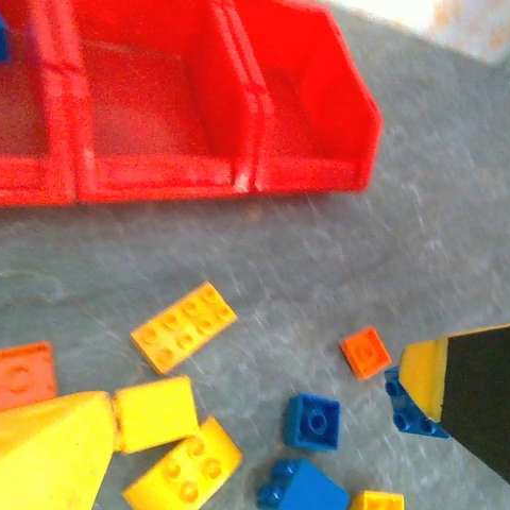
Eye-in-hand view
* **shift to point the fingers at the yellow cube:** Left by 3.4 inches, then down by 4.1 inches
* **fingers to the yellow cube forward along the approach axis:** 3.7 inches
